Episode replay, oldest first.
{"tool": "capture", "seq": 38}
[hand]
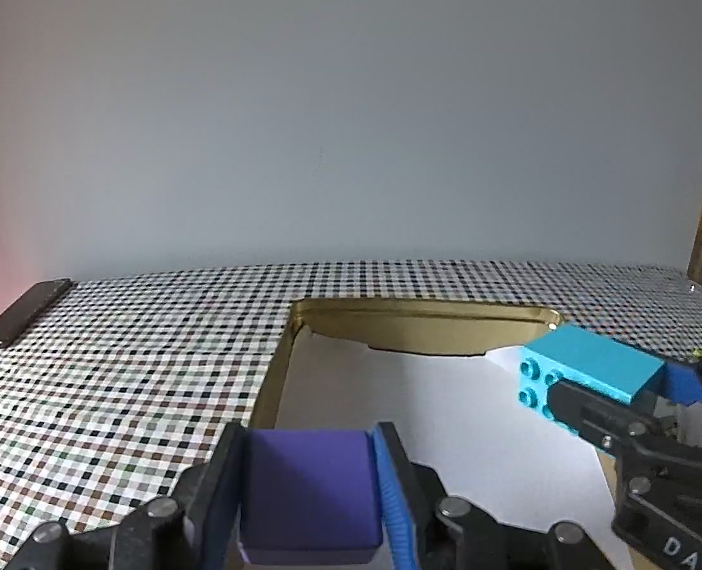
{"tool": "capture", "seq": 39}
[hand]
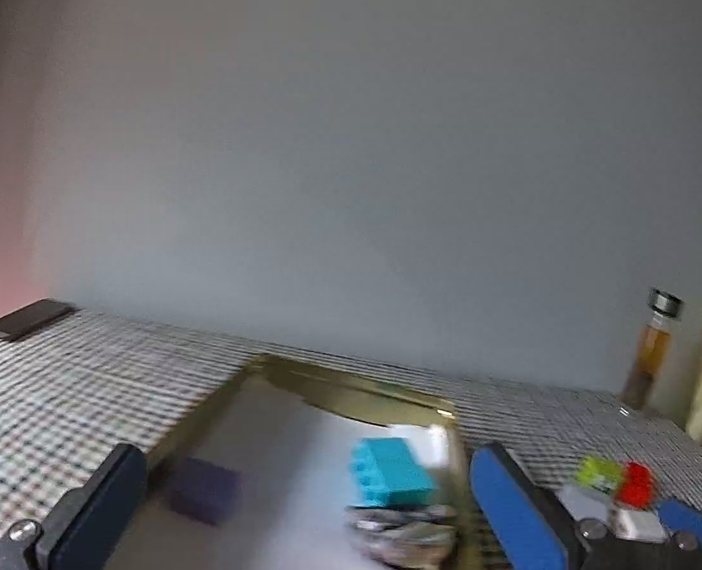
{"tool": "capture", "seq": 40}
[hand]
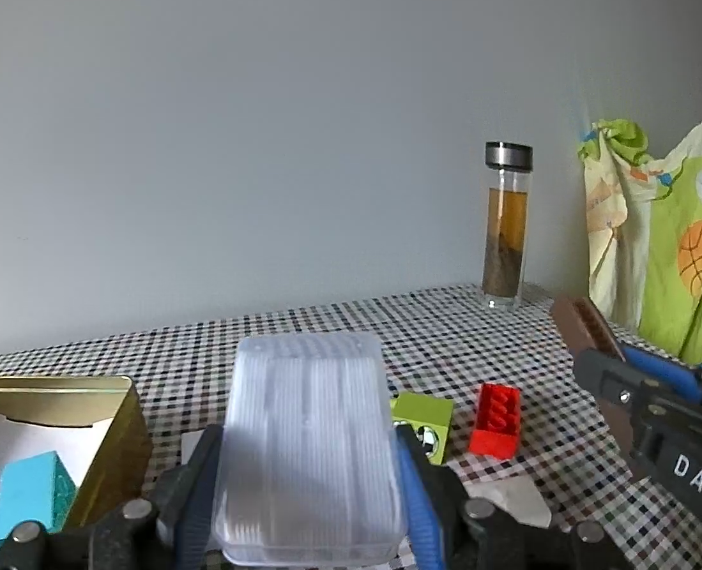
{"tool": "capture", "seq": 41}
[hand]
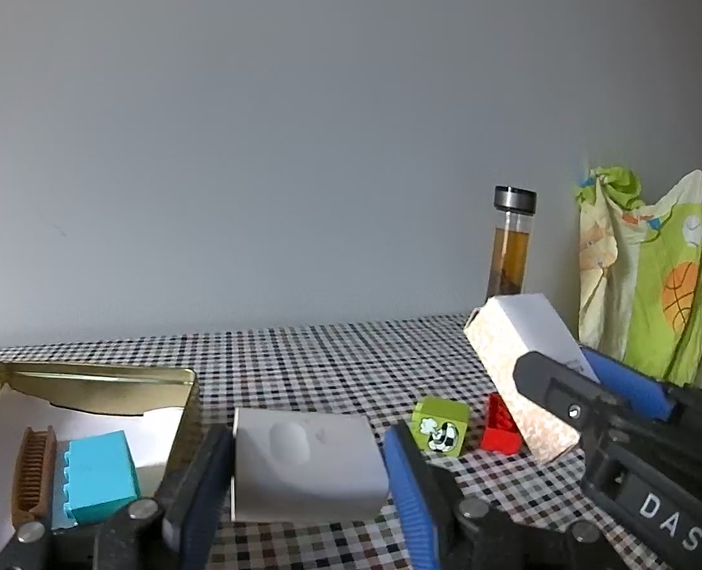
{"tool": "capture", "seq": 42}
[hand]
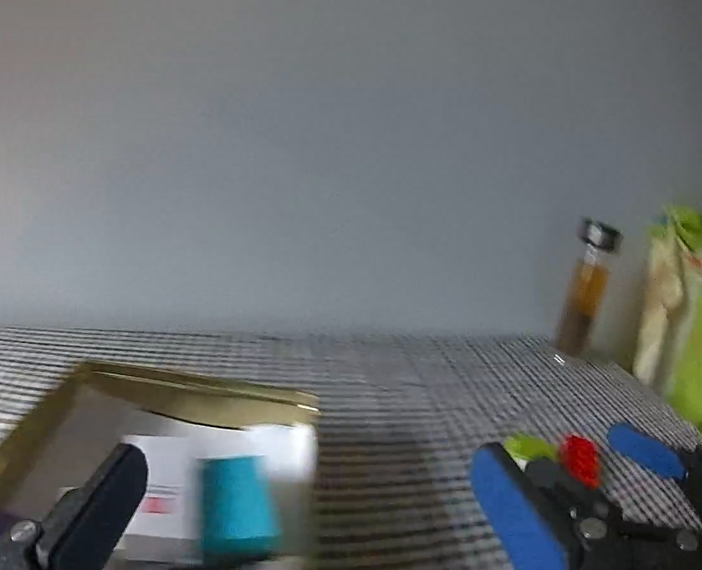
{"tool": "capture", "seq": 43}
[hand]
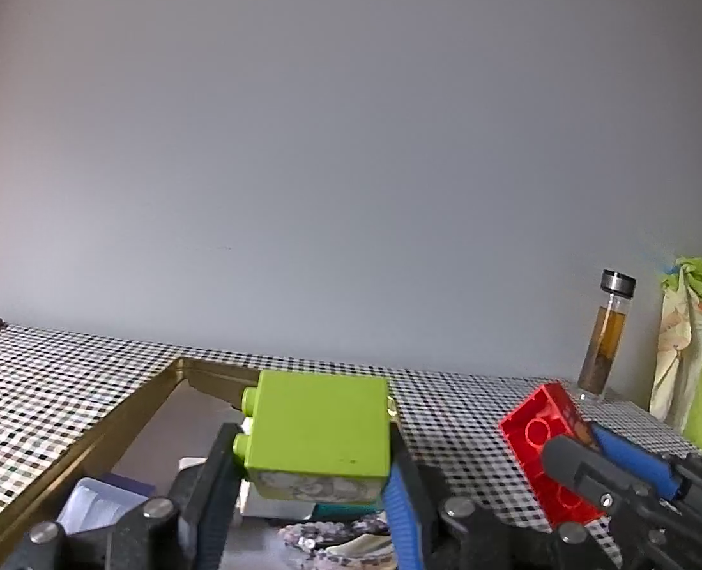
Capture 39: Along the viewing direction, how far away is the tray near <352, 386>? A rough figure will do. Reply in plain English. Its depth is about 36 cm.
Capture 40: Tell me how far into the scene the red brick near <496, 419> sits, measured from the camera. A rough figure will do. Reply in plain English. It's about 24 cm away.
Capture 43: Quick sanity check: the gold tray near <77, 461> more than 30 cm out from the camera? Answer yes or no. No.
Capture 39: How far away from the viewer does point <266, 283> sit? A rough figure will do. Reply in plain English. Its depth is about 55 cm.
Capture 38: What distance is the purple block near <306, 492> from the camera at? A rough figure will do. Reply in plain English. It's roughly 9 cm from the lens.
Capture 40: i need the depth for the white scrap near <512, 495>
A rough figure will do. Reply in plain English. I'd estimate 17 cm.
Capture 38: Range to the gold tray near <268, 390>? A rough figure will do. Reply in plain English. About 21 cm from the camera.
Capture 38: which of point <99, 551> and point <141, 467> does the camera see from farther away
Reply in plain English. Point <141, 467> is deeper.
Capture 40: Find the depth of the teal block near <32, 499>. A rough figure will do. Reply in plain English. Its depth is about 12 cm.
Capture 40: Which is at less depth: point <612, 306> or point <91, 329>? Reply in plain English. Point <91, 329> sits closer.
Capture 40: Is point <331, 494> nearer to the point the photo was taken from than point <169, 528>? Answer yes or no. No.
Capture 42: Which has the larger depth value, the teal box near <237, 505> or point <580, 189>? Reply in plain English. Point <580, 189> is further.
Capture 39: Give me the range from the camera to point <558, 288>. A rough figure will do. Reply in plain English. 57 cm from the camera.
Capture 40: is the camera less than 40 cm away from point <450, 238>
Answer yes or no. No.
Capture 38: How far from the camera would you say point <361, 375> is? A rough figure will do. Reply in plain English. Depth: 26 cm.
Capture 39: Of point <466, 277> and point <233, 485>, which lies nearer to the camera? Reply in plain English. It's point <233, 485>.
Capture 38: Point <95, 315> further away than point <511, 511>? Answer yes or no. Yes.
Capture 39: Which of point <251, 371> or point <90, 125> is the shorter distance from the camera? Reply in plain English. Point <251, 371> is closer.
